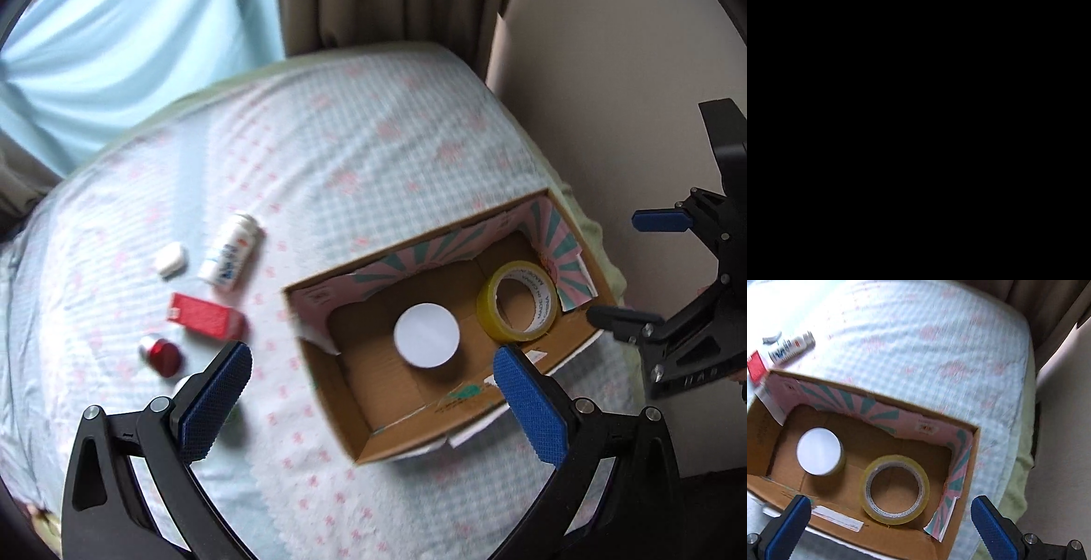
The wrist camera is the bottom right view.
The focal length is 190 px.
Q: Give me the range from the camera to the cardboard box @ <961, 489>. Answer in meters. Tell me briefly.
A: The camera is separated from the cardboard box @ <961, 489> by 0.201 meters.
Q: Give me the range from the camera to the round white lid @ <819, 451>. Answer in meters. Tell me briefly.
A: The camera is separated from the round white lid @ <819, 451> by 0.241 meters.
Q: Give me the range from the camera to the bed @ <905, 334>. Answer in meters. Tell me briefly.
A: The camera is separated from the bed @ <905, 334> by 0.387 meters.
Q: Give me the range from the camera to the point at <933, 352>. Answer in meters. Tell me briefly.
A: The camera is separated from the point at <933, 352> by 0.378 meters.
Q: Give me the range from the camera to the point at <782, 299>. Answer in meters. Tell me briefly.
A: The camera is separated from the point at <782, 299> by 0.418 meters.
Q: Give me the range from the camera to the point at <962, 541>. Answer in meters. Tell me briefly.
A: The camera is separated from the point at <962, 541> by 0.250 meters.
